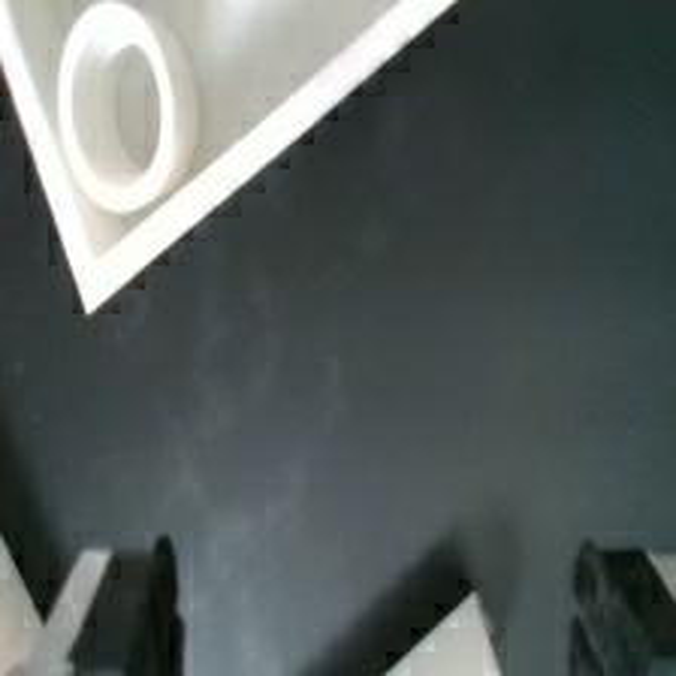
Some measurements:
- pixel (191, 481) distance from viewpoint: 18.0 cm
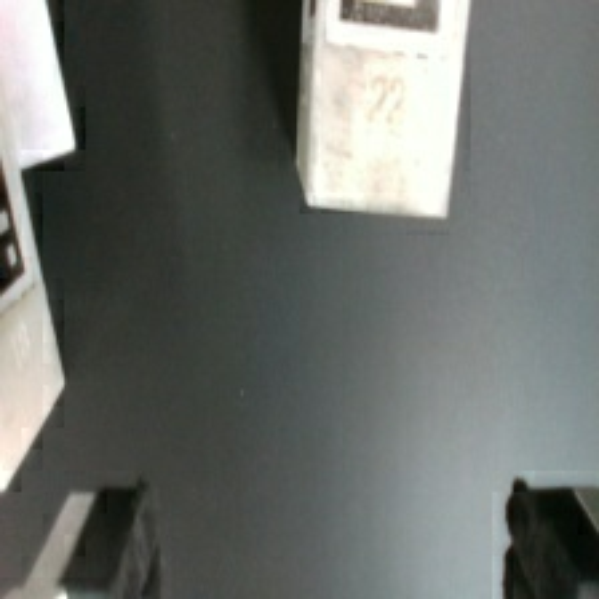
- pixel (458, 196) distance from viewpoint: 12.2 cm
